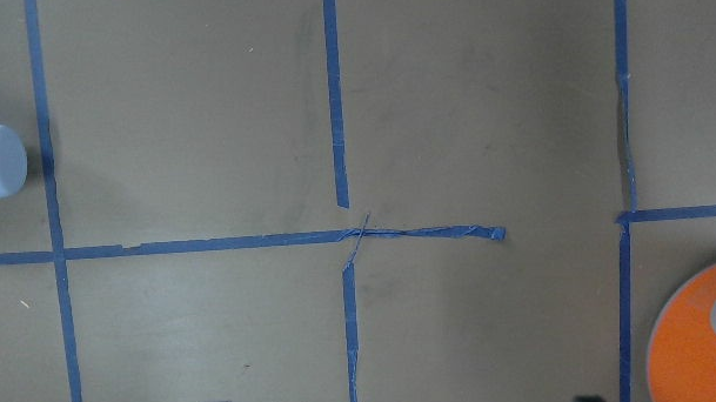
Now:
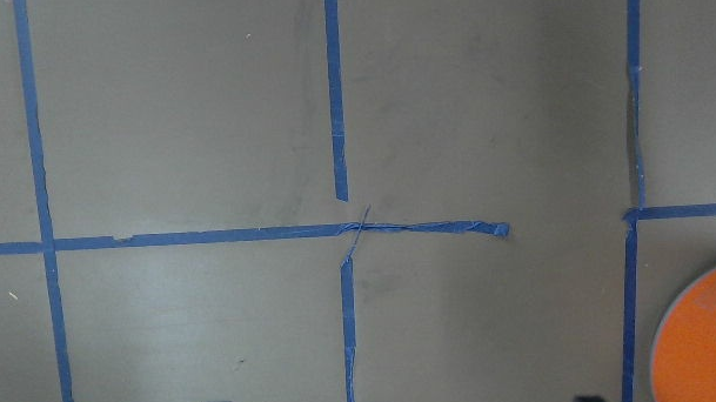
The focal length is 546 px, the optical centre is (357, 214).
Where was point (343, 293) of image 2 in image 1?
[346, 297]
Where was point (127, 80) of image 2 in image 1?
[135, 94]
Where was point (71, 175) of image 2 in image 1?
[81, 186]
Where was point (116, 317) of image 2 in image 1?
[125, 324]
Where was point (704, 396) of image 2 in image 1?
[699, 392]
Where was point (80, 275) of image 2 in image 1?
[90, 283]
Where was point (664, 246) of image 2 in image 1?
[657, 247]
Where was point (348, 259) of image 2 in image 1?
[350, 264]
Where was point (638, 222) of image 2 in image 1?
[631, 225]
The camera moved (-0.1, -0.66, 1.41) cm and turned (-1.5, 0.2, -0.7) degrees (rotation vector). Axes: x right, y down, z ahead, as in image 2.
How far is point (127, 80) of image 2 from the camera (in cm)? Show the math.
Match in image 1: (135, 94)
Lens distortion: small
Corrected for the turn = (135, 94) rotated by (1.5, -0.2, 0.7) degrees = (133, 76)
Parallax in x = 133 − 127 = 6 px, too small to triangulate
Depth by eye ≈ 43.0 cm
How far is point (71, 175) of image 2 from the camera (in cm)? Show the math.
Match in image 1: (81, 186)
Lens distortion: small
Corrected for the turn = (81, 186) rotated by (1.5, -0.2, 0.7) degrees = (79, 168)
Parallax in x = 79 − 71 = 8 px, too small to triangulate
Depth by eye ≈ 44.0 cm
